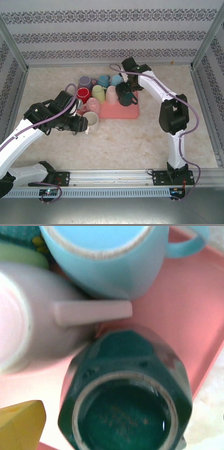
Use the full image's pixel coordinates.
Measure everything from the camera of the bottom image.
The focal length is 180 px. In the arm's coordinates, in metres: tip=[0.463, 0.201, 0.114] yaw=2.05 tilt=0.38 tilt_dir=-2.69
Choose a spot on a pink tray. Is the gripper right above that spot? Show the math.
Pink tray: at (208, 315)
Where the gripper would land: (135, 409)
Gap right in the image ≈ 0.077 m
Gap up in the image ≈ 0.053 m
Image right, in the arm's axes = (cos(yaw), sin(yaw)) = (cos(2.05), sin(2.05)) = (-0.461, 0.887)
Image up, in the arm's axes = (-sin(yaw), cos(yaw)) = (-0.887, -0.461)
Move = gap right × image right + gap up × image up = 0.077 × (-0.461, 0.887) + 0.053 × (-0.887, -0.461) = (-0.083, 0.044) m
Goal = tip + move = (0.463, 0.201) + (-0.083, 0.044) = (0.380, 0.245) m
Length of the move = √((-0.083)² + 0.044²) = 0.094 m
Lined up (within 0.02 m)? 0.094 ≥ 0.02, so no
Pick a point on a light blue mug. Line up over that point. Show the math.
Light blue mug: at (111, 268)
Where the gripper would land: (135, 409)
Gap right in the image ≈ -0.012 m
Gap up in the image ≈ 0.070 m
Image right, in the arm's axes = (cos(yaw), sin(yaw)) = (cos(2.05), sin(2.05)) = (-0.461, 0.887)
Image up, in the arm's axes = (-sin(yaw), cos(yaw)) = (-0.887, -0.461)
Move = gap right × image right + gap up × image up = -0.012 × (-0.461, 0.887) + 0.070 × (-0.887, -0.461) = (-0.057, -0.043) m
Goal = tip + move = (0.463, 0.201) + (-0.057, -0.043) = (0.406, 0.158) m
Length of the move = √((-0.057)² + (-0.043)²) = 0.071 m
Lined up before moving (within 0.02 m)? 0.071 ≥ 0.02, so no
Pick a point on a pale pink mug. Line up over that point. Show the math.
Pale pink mug: at (27, 324)
Where the gripper would land: (135, 409)
Gap right in the image ≈ -0.051 m
Gap up in the image ≈ 0.043 m
Image right, in the arm's axes = (cos(yaw), sin(yaw)) = (cos(2.05), sin(2.05)) = (-0.461, 0.887)
Image up, in the arm's axes = (-sin(yaw), cos(yaw)) = (-0.887, -0.461)
Move = gap right × image right + gap up × image up = -0.051 × (-0.461, 0.887) + 0.043 × (-0.887, -0.461) = (-0.015, -0.065) m
Goal = tip + move = (0.463, 0.201) + (-0.015, -0.065) = (0.448, 0.136) m
Length of the move = √((-0.015)² + (-0.065)²) = 0.067 m
Lined up before moving (within 0.02 m)? 0.067 ≥ 0.02, so no
